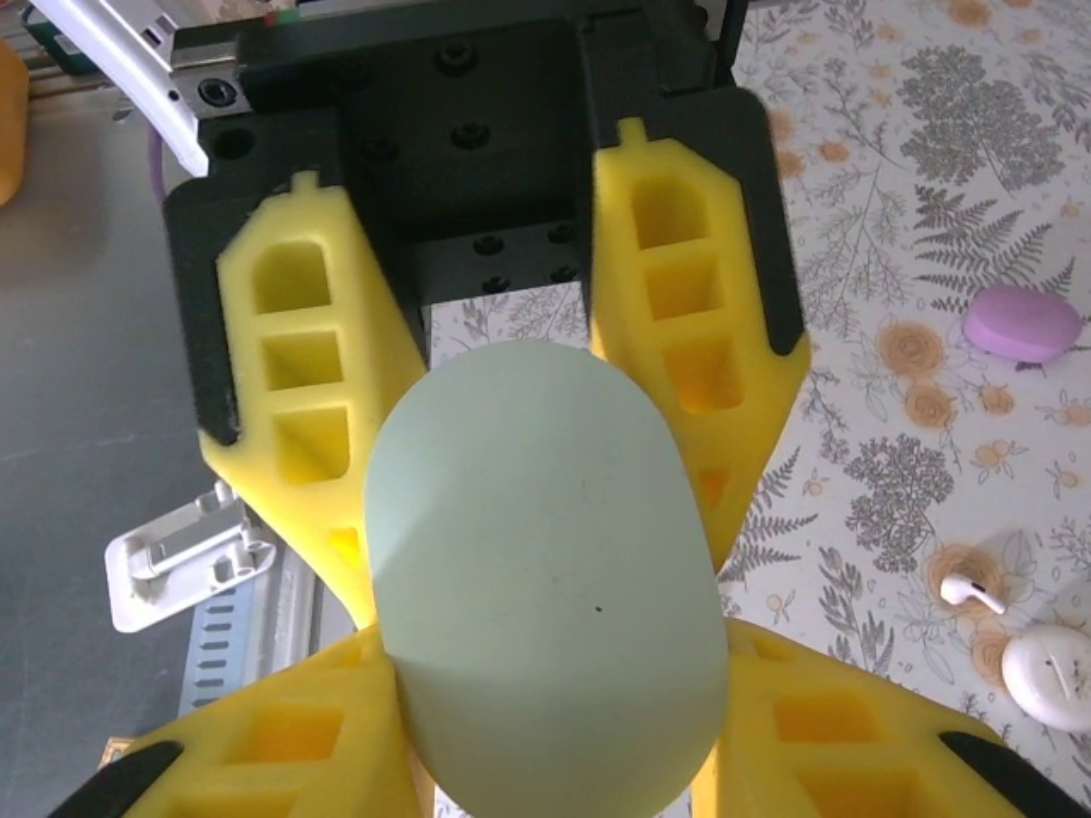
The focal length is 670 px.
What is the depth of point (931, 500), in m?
0.39
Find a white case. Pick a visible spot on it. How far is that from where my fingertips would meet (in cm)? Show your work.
Where the fingertips would meet: pixel (558, 662), depth ≈ 9.3 cm
White case: pixel (1052, 673), depth ≈ 32.3 cm
Forward = object depth - fingertip depth = 32.3 - 9.3 = 23.0 cm
Right of the fingertips ≈ 24.5 cm
Down from the fingertips ≈ 9.5 cm
Straight-line distance = sqrt(forward^2 + right^2 + down^2) = sqrt(23.0^2 + 24.5^2 + 9.5^2) = 34.9 cm
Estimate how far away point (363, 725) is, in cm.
6.6
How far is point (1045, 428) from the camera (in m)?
0.39
